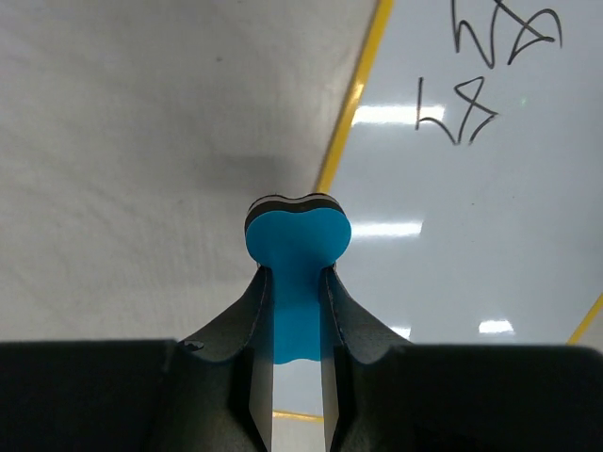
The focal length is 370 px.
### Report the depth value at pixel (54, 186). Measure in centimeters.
It's about 18.6 cm away.

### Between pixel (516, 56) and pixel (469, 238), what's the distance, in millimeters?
About 97 mm apart.

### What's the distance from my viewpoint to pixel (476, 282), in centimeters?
Pixel (476, 282) sits about 22.8 cm away.

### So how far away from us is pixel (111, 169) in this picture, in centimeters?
Around 18.5 cm.

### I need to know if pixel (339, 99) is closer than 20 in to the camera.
Yes

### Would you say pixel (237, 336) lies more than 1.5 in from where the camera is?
Yes

